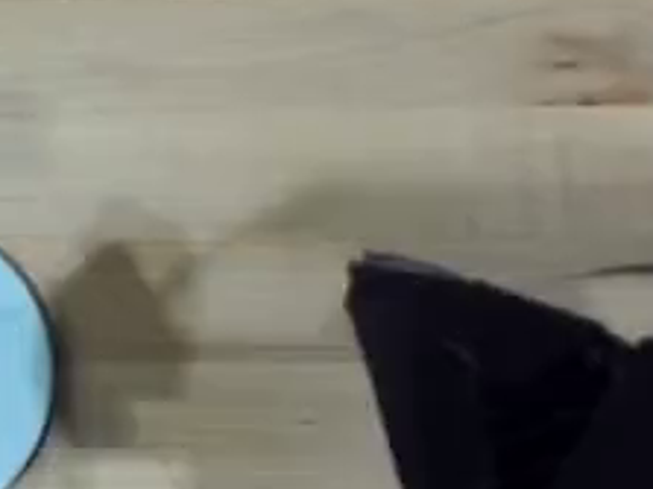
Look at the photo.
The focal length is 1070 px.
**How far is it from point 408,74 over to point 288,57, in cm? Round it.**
approx. 4 cm

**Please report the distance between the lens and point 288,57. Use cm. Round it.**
approx. 40 cm

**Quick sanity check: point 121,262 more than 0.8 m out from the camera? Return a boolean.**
false

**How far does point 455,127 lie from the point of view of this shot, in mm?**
approx. 403 mm

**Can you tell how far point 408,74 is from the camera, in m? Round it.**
approx. 0.40 m

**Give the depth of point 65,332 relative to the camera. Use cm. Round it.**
approx. 39 cm

